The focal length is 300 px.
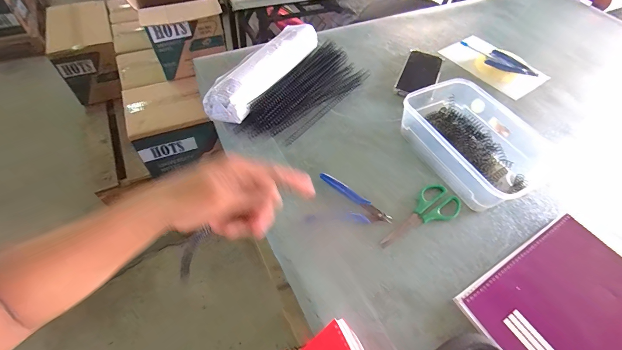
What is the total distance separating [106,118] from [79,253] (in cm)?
186.2

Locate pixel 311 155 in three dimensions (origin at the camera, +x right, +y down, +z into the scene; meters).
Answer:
(0.000, -0.032, 0.503)

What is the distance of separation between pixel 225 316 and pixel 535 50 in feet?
4.440

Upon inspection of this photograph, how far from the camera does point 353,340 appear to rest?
1.009 ft

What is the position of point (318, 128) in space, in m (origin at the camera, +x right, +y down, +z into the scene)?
(0.015, -0.085, 0.546)

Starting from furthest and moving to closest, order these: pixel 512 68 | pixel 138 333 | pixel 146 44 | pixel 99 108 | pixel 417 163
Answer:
1. pixel 99 108
2. pixel 146 44
3. pixel 138 333
4. pixel 512 68
5. pixel 417 163

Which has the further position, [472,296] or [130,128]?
[130,128]

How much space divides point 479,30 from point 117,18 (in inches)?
77.84

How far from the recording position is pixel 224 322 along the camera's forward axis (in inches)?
44.95

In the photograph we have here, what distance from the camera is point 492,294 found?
0.374m

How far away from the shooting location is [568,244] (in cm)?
42.7

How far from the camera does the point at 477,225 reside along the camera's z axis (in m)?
0.448

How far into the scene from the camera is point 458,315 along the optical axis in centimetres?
36.9

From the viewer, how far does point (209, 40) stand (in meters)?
1.249

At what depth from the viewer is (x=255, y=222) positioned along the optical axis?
0.273m

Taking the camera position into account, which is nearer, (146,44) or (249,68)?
(249,68)

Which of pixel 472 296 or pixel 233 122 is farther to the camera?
pixel 233 122

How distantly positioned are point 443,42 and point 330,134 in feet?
1.650

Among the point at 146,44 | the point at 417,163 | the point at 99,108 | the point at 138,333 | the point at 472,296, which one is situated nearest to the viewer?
the point at 472,296

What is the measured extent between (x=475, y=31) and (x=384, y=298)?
827 mm

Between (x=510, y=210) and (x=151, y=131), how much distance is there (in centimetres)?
116.7

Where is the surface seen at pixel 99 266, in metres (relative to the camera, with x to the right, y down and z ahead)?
(-0.206, 0.089, 0.289)

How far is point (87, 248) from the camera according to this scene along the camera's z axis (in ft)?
0.914
